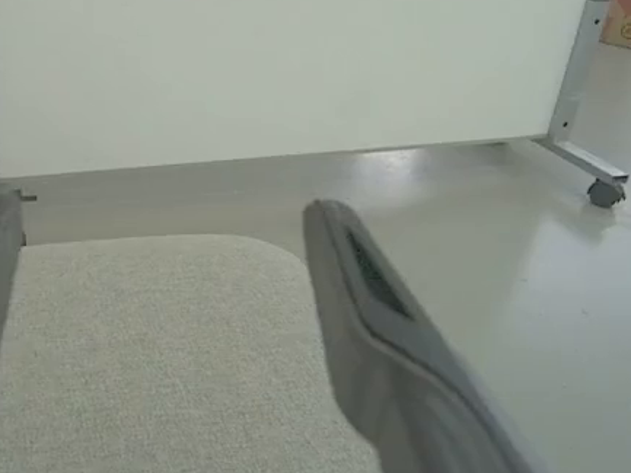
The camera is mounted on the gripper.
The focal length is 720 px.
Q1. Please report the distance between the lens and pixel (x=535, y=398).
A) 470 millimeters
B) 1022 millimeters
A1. B

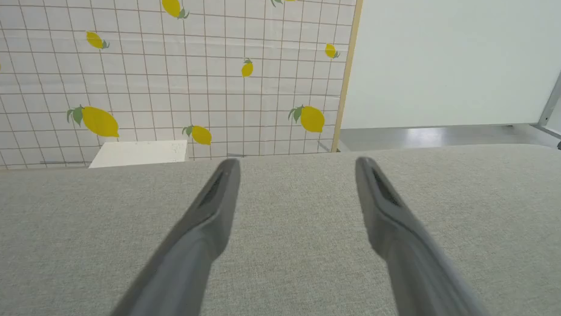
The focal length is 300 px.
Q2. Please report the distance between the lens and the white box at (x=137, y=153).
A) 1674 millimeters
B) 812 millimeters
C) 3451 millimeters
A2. B

